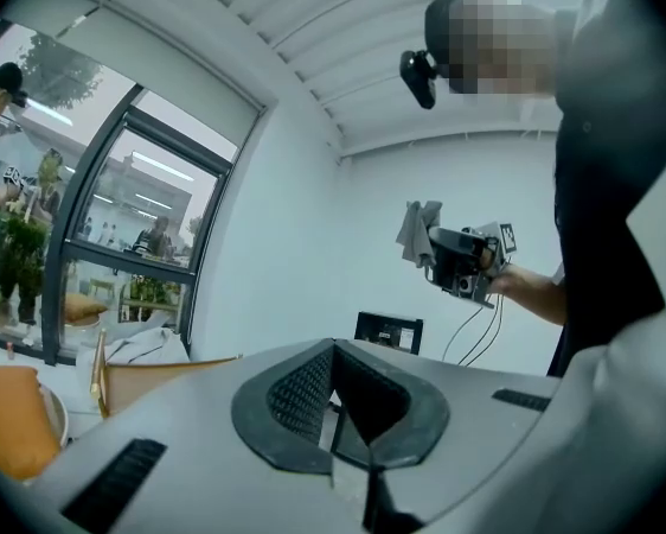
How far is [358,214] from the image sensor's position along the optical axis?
1.676 meters

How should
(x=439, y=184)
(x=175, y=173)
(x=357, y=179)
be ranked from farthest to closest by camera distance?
1. (x=357, y=179)
2. (x=439, y=184)
3. (x=175, y=173)

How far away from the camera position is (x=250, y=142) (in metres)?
1.104

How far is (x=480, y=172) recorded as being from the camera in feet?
3.790

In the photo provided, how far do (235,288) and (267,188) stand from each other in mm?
722

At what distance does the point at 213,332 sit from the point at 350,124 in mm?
2224

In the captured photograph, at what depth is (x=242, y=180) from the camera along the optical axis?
99.2cm

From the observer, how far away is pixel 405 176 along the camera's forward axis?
1.506m

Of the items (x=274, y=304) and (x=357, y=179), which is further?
(x=357, y=179)

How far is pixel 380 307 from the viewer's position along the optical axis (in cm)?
142.2

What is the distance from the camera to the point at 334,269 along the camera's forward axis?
168.0 cm

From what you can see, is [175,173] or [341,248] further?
[341,248]

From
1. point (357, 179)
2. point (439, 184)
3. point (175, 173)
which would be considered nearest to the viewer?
point (175, 173)

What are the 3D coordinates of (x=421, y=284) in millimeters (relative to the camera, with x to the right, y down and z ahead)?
(674, 137, 1295)

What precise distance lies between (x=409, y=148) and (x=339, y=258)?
133.6cm

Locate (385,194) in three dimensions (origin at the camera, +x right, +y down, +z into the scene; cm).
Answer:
(50.4, -68.8, 158.2)

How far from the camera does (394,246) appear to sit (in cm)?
145.6

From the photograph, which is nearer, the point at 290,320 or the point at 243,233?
the point at 243,233

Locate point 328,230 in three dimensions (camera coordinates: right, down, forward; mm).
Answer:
(-41, -363, 1767)

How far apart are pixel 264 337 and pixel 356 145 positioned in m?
2.078

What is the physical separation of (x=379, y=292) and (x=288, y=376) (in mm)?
1443

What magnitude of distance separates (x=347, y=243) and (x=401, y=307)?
0.742 meters

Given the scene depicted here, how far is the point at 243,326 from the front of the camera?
1.077 meters
